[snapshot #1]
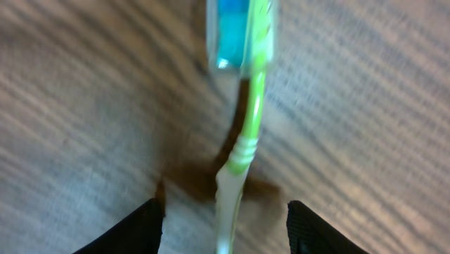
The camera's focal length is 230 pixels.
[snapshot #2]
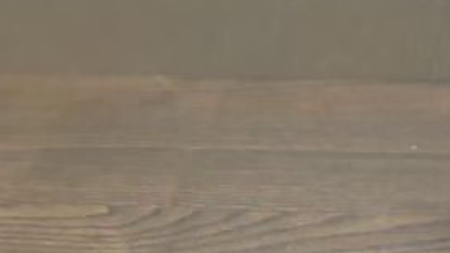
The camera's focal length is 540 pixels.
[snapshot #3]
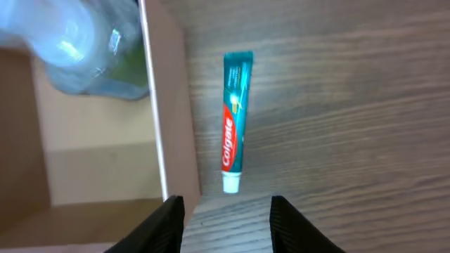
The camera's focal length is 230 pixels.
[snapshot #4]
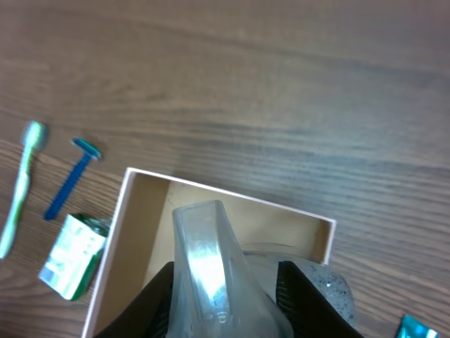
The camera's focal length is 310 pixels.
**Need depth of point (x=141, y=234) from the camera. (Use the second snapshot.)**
371 millimeters

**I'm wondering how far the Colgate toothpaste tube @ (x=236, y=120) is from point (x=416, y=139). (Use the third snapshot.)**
191 millimeters

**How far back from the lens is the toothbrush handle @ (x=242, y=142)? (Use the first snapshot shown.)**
93 millimeters

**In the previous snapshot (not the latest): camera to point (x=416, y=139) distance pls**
238 millimeters

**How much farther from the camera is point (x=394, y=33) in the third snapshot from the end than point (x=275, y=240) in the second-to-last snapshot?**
511 millimeters

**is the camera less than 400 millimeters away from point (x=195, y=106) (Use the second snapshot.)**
no

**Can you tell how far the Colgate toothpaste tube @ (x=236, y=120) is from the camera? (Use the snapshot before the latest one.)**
242 millimeters

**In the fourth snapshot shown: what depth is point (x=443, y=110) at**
326 millimeters

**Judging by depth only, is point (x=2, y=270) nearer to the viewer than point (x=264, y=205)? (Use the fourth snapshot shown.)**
no

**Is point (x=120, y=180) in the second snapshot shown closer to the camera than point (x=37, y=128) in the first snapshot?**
no

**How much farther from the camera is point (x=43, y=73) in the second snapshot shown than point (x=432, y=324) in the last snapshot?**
312 millimeters

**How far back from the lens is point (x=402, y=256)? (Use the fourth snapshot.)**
317 millimeters

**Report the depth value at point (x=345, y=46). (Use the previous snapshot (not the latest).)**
239 millimeters

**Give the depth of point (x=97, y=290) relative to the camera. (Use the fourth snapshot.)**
269 millimeters

